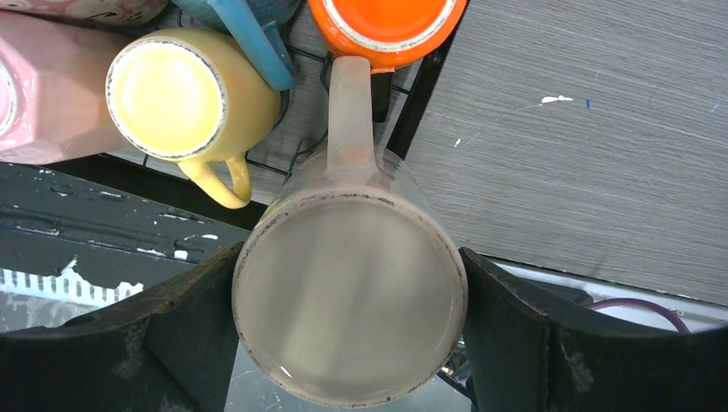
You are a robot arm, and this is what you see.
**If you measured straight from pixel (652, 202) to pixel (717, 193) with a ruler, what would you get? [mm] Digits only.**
62

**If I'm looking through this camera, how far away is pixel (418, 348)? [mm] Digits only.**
115

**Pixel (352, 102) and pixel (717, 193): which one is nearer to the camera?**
pixel (352, 102)

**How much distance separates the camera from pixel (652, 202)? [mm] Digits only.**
349

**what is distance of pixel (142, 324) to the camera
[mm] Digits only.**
74

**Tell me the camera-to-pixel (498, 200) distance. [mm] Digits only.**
340

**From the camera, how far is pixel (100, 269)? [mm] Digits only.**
339

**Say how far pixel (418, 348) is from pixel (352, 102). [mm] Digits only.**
98

